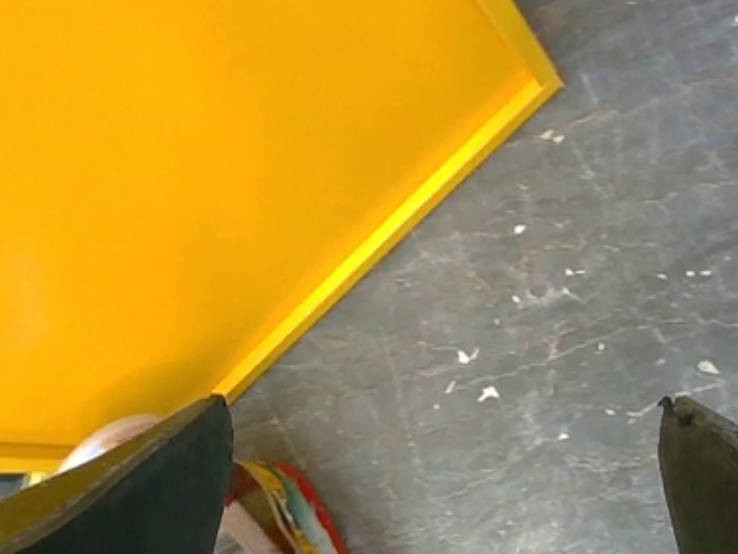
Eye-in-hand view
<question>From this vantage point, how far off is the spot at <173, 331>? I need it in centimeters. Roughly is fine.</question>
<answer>about 42 centimeters</answer>
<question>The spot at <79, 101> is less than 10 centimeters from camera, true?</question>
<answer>no</answer>
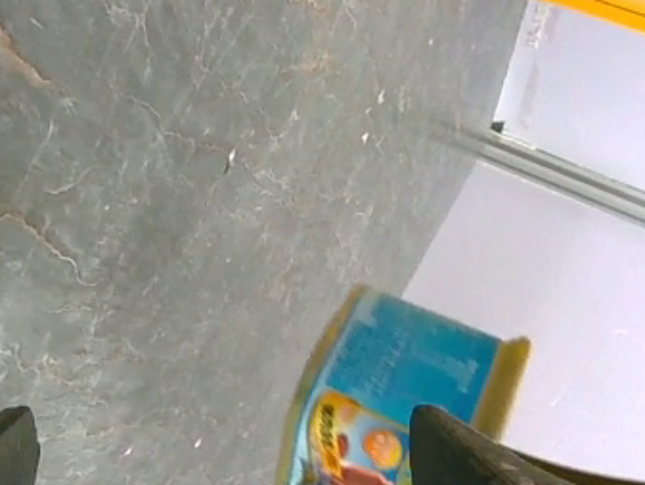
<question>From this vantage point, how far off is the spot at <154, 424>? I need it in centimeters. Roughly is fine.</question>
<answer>about 34 centimeters</answer>
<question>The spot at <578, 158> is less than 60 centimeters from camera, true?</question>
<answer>no</answer>
